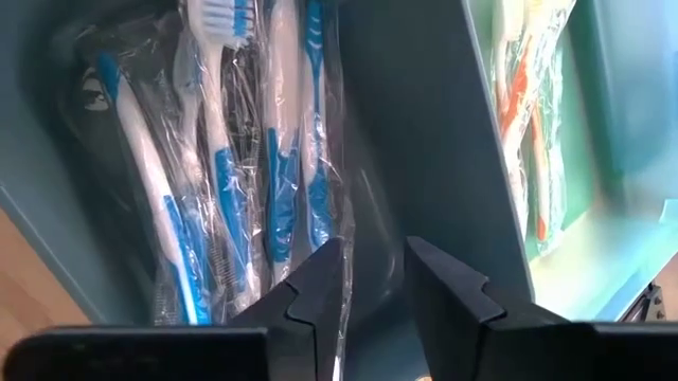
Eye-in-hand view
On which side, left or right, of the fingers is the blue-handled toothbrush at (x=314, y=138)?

Left.

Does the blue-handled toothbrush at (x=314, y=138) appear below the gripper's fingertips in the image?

No.

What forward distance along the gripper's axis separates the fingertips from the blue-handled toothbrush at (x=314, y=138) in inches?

Approximately 1.7 inches.

